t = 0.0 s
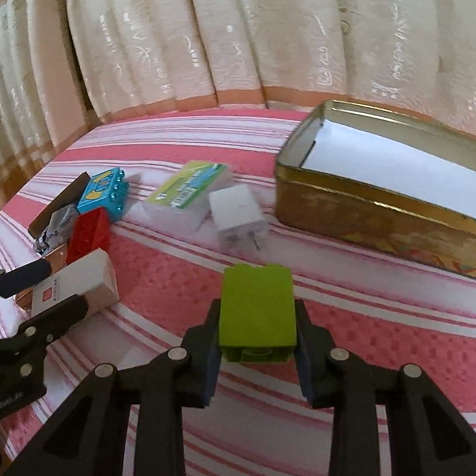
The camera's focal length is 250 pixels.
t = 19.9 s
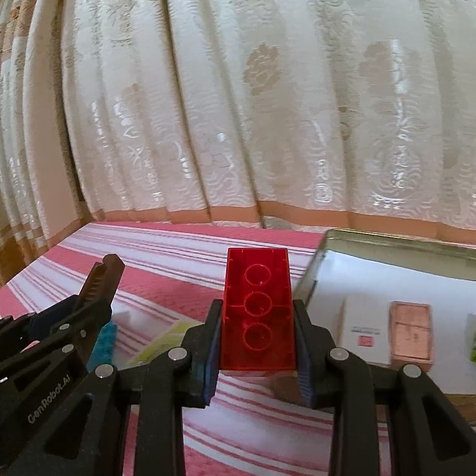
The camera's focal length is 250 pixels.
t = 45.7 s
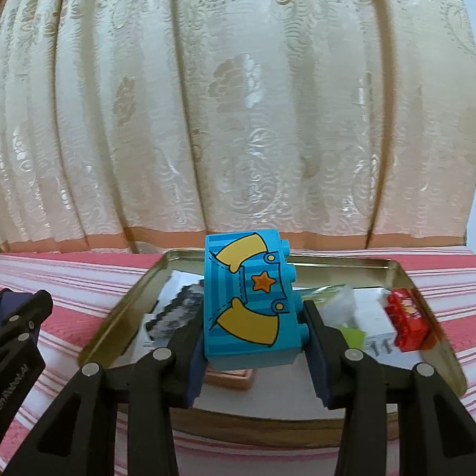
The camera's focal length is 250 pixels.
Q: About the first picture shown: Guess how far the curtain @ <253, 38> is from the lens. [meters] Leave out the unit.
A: 0.327
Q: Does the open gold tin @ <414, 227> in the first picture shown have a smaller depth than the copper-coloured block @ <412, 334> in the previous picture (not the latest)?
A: Yes
